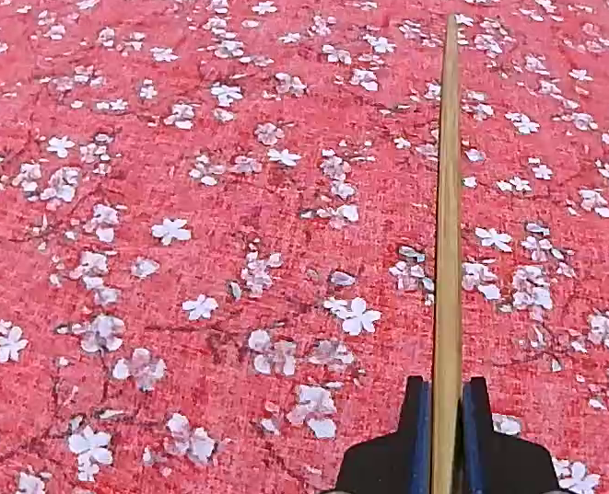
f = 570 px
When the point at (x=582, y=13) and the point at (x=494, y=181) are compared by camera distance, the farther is the point at (x=582, y=13).
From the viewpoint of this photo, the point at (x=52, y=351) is 13.4cm away.
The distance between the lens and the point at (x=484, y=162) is 18.2cm.
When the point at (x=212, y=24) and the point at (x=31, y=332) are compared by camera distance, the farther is the point at (x=212, y=24).
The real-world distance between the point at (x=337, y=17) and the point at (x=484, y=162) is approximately 10.3cm.
